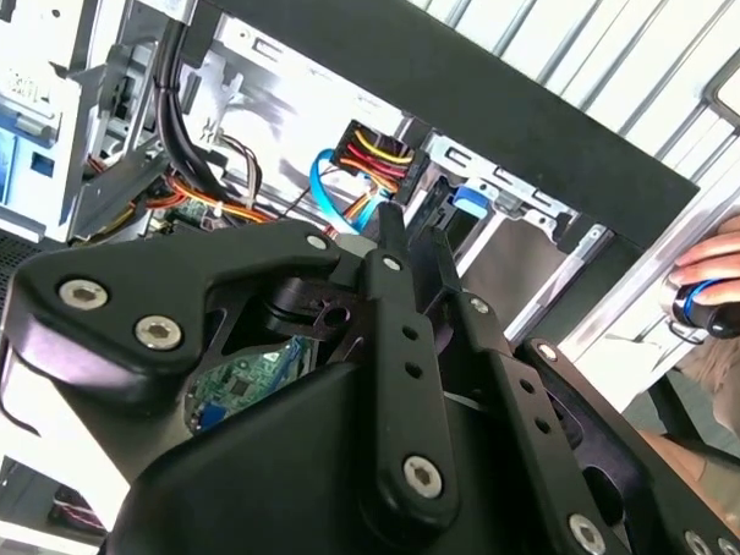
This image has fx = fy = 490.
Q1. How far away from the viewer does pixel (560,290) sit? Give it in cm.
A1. 24.6 centimeters

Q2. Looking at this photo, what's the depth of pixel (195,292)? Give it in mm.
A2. 80 millimeters

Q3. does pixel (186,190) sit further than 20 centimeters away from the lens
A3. Yes

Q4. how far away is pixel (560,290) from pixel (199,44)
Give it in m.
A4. 0.200 meters

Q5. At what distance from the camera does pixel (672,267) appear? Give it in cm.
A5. 43.6 centimeters

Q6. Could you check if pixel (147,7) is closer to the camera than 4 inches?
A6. No

